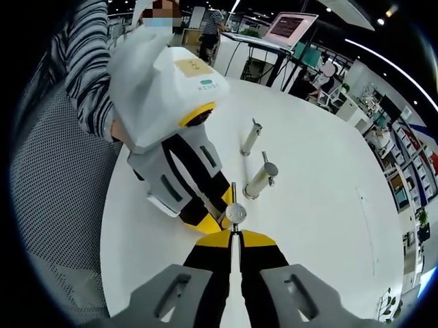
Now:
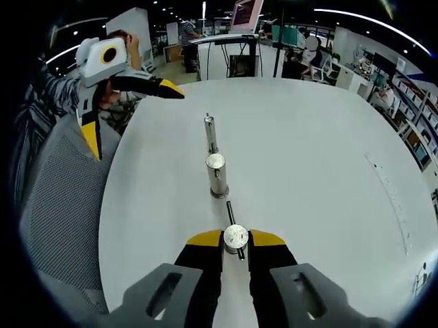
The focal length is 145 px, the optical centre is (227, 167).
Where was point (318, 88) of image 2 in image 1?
[328, 117]
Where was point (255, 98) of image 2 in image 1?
[278, 112]
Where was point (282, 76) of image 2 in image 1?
[290, 91]
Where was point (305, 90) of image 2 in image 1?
[317, 116]
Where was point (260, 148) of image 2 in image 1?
[282, 162]
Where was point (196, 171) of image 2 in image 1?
[228, 168]
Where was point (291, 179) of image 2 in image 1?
[302, 194]
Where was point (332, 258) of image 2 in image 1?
[323, 263]
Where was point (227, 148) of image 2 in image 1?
[256, 154]
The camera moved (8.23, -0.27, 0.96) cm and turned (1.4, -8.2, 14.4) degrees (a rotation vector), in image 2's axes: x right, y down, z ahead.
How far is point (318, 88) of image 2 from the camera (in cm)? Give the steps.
Match in image 1: (328, 117)
Lens distortion: too large to triangulate
Depth by eye ≈ 46.2 cm
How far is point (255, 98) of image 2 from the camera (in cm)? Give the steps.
Match in image 1: (278, 112)
Lens distortion: too large to triangulate
Depth by eye ≈ 35.6 cm
